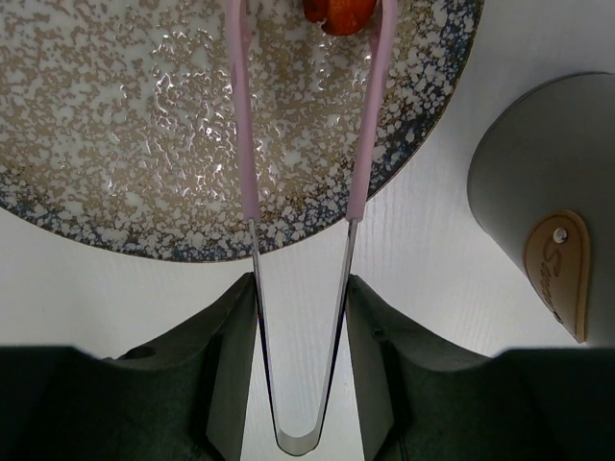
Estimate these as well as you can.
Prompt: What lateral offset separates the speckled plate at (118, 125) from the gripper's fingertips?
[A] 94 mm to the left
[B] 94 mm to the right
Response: A

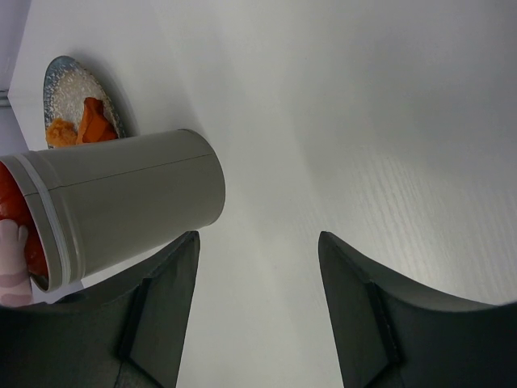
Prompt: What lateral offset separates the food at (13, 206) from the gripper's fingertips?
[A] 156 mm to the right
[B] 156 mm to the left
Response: B

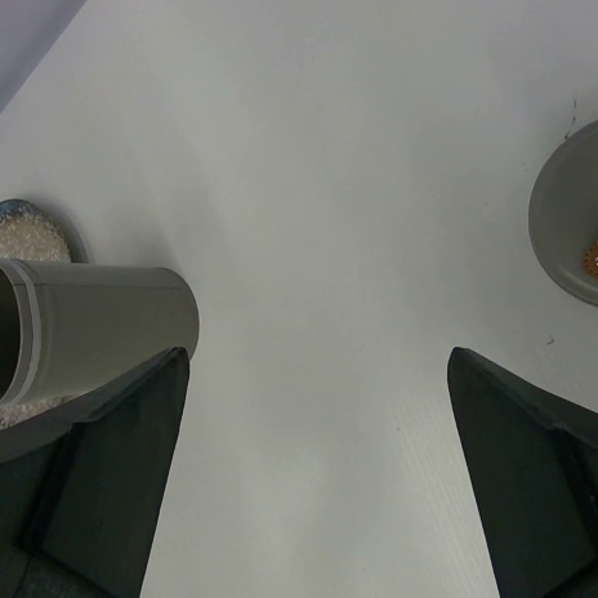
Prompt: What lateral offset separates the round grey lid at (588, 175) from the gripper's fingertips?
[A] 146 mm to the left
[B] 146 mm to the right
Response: B

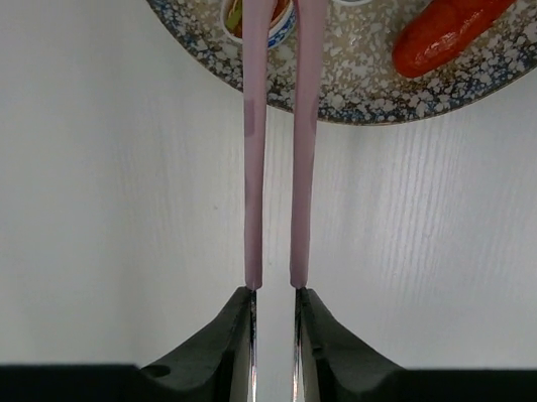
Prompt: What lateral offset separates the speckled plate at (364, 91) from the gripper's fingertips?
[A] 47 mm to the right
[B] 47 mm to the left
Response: A

